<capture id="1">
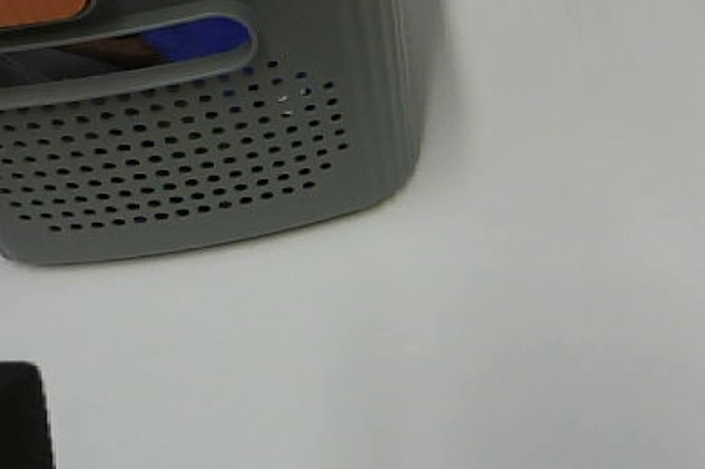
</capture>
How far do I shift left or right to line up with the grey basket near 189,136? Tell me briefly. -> Maybe 8.9 cm left.
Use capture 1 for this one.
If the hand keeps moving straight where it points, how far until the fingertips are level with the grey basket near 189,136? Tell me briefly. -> Approx. 27.2 cm.
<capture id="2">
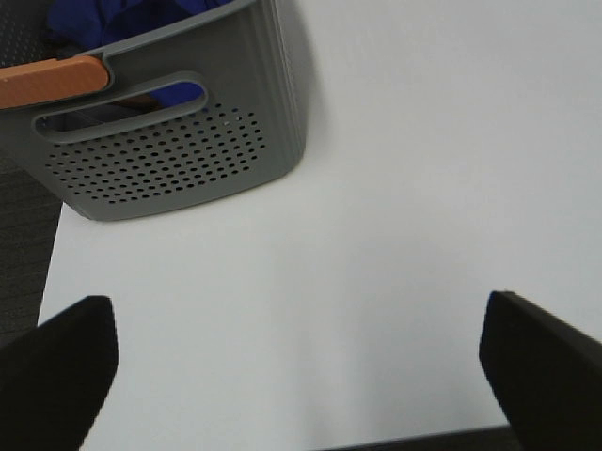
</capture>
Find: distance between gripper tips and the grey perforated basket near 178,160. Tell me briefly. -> Looks like 28.3 cm.
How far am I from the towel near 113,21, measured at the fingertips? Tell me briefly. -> Something like 43.0 cm.
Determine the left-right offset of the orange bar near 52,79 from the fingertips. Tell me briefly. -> For the orange bar near 52,79: 14.6 cm left.
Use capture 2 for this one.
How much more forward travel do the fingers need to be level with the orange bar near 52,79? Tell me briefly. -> 19.0 cm.
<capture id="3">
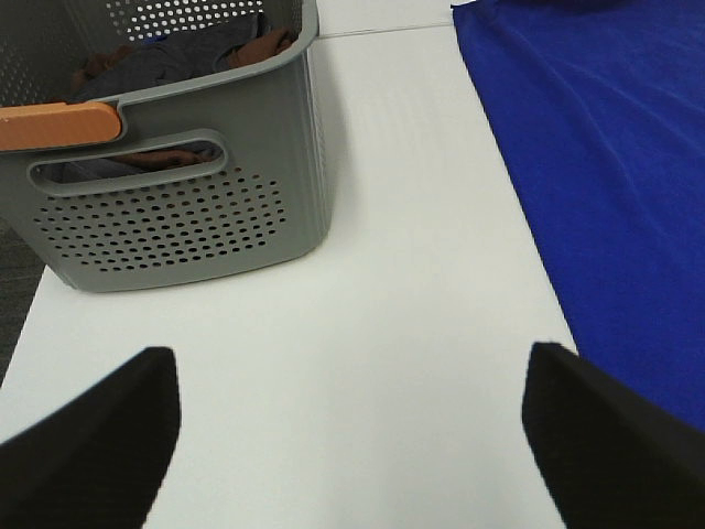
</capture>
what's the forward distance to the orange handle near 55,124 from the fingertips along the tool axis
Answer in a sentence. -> That'd be 20.5 cm.
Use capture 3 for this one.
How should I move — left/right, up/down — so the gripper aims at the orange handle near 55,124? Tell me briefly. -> 15.9 cm left and 2.5 cm up.
